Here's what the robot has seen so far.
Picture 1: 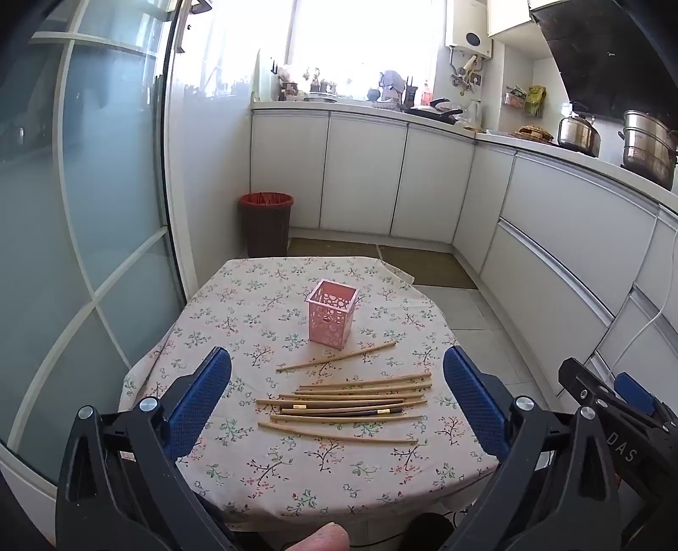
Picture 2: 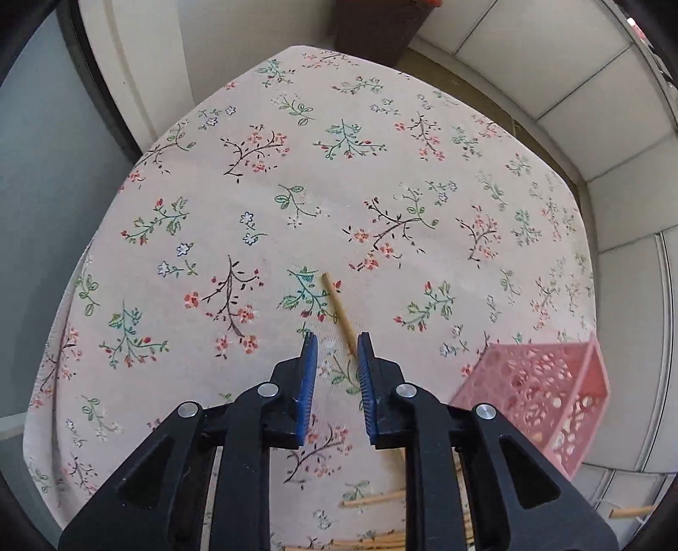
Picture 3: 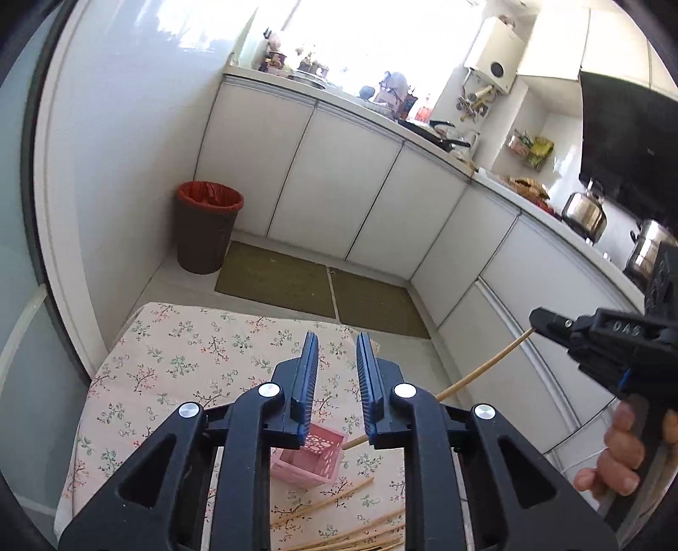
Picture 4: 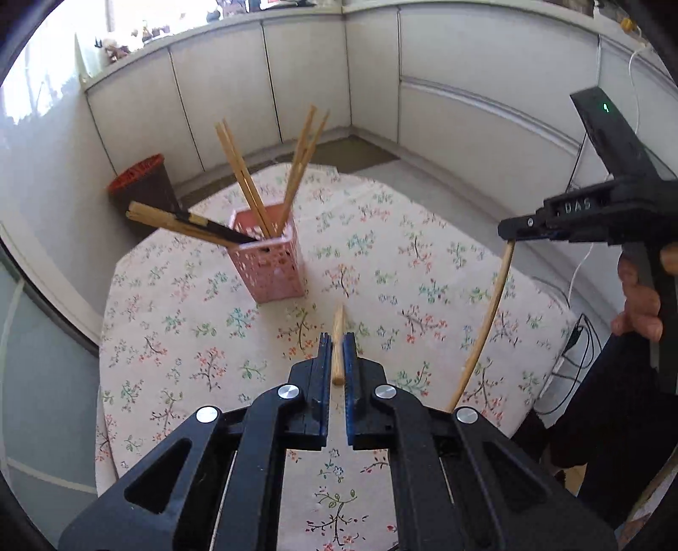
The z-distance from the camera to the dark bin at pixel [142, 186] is 68.4 cm.
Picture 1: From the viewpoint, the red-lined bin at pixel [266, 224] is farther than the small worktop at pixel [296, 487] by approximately 88.5 cm.
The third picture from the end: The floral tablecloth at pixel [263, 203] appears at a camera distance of 16.4 cm.
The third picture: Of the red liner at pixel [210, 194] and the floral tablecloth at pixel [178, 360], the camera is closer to the floral tablecloth.
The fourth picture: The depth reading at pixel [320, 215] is 43.9 cm.
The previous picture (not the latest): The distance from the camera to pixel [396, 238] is 127.3 cm.
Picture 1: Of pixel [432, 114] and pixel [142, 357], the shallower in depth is pixel [142, 357].
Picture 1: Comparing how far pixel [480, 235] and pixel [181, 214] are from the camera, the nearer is pixel [181, 214].
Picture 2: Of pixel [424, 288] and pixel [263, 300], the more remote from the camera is pixel [424, 288].
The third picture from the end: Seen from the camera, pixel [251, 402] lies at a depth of 6.9 cm.
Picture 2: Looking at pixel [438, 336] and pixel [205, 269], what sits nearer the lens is pixel [205, 269].
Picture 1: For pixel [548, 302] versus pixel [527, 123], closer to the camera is pixel [548, 302].
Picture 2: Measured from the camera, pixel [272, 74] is 18.5 cm away.
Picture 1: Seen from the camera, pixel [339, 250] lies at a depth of 143.7 cm.
